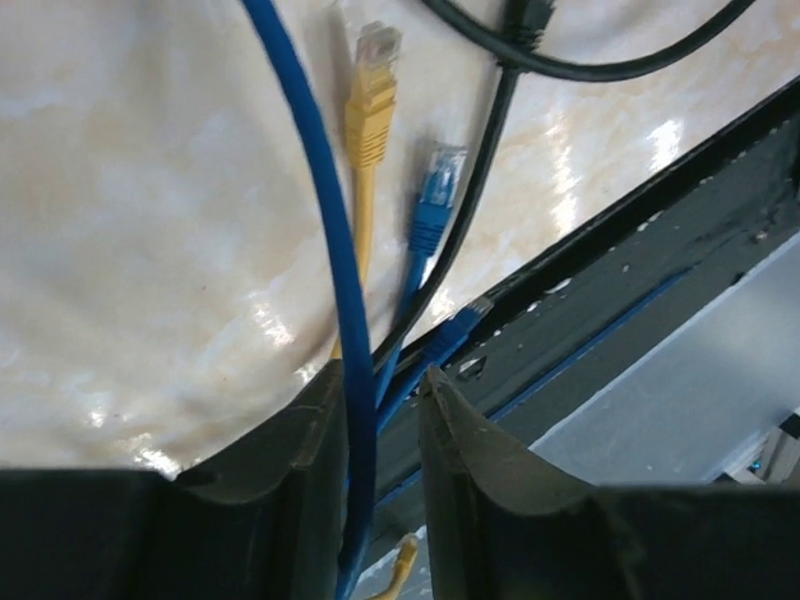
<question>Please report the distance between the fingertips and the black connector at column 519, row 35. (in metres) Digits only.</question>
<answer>0.120</answer>
